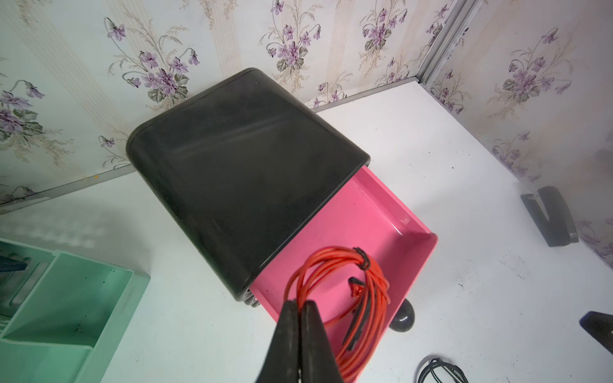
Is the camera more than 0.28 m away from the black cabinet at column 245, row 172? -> No.
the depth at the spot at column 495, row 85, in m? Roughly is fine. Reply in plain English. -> The camera is separated from the spot at column 495, row 85 by 0.52 m.
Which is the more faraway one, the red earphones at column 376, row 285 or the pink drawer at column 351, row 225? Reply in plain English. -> Looking at the red earphones at column 376, row 285 and the pink drawer at column 351, row 225, the one further back is the pink drawer.
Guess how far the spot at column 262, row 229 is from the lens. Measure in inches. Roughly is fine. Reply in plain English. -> The spot at column 262, row 229 is at a depth of 7 in.
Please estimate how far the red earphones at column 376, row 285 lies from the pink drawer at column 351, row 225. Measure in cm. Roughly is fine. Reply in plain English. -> The distance of the red earphones at column 376, row 285 from the pink drawer at column 351, row 225 is about 14 cm.
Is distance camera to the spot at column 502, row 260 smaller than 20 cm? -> No.
